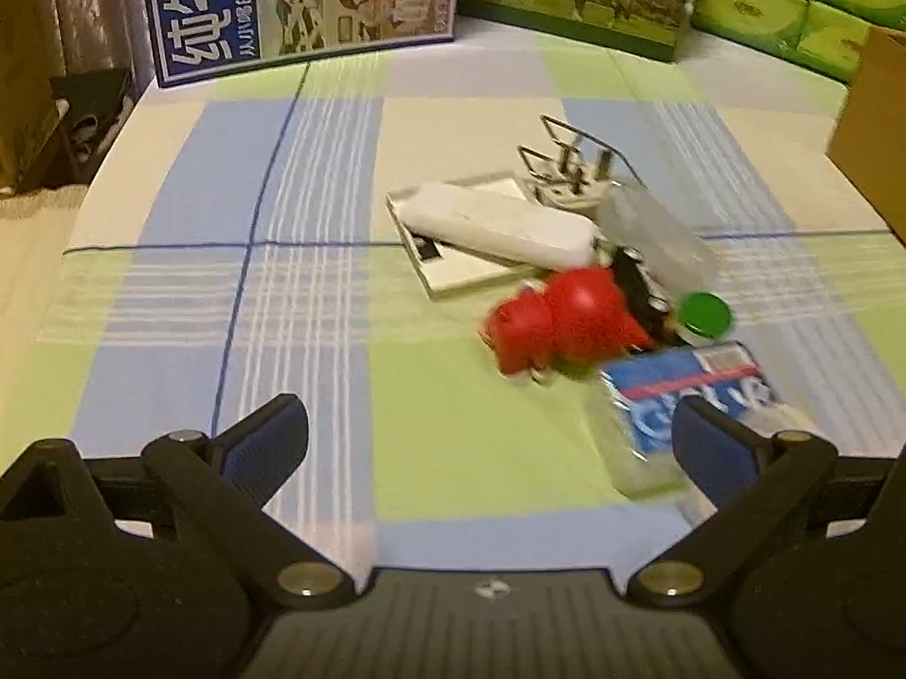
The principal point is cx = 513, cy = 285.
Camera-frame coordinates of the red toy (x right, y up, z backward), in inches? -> 1.5, -1.2, -10.9
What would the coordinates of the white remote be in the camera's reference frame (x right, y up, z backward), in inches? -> -0.1, 0.7, -13.5
